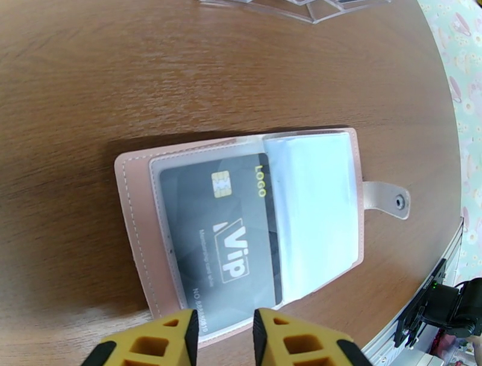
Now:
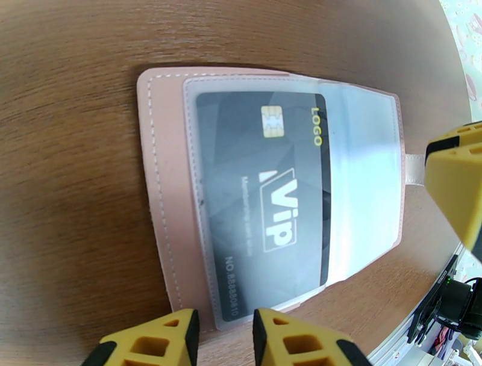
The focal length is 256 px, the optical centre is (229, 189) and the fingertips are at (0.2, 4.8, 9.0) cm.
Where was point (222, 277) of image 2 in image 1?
[191, 304]
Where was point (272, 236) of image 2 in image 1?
[228, 271]
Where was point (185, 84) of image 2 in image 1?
[151, 164]
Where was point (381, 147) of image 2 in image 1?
[332, 181]
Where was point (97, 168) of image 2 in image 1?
[92, 227]
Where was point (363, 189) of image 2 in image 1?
[313, 223]
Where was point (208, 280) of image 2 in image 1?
[181, 305]
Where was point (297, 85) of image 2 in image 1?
[243, 149]
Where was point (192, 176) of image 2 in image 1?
[162, 233]
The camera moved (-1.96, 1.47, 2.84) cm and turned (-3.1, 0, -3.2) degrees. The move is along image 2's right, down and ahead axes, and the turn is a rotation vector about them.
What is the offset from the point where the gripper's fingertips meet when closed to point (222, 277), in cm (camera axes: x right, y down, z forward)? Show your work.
Match in image 1: (191, 304)
Lens distortion: too large to triangulate
Estimated depth ≈ 8.9 cm
Right of the camera = (x - centre x) · depth / focal length = (222 - 229) · 8.9 / 256 = -0.2 cm
Down from the camera = (y - centre y) · depth / focal length = (277 - 189) · 8.9 / 256 = 3.1 cm
Offset = (right, down, depth) - fingertips = (-0.2, 3.1, 8.9) - (0.2, 4.8, 9.0) = (-0.4, -1.7, -0.1) cm
Would closing now pinch that exact spot? maybe
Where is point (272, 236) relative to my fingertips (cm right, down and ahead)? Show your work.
Match in image 1: (228, 271)
Lens distortion: small
Without the rotation = (228, 271) rotated by (3.1, 0, 3.2) degrees = (224, 256)
Shift in x = 224 - 272 = -48 px
Pixels from centre = 224 - 229 = -5 px
Depth = (focal length · move right - pixels from centre · move ahead) / shift = (256 · (-1.96) - (-5) · 2.84) / (-48) = (-501.76 - (-14.2)) / (-48) = -487.56 / (-48) = 10.2 cm
Right of the camera = (x - centre x) · depth / focal length = (272 - 229) · 10.2 / 256 = 1.7 cm
Down from the camera = (y - centre y) · depth / focal length = (236 - 189) · 10.2 / 256 = 1.9 cm
Offset = (right, down, depth) - fingertips = (1.7, 1.9, 10.2) - (0.2, 4.8, 9.0) = (1.5, -2.9, 1.2) cm
Would closing now pinch that exact spot? no
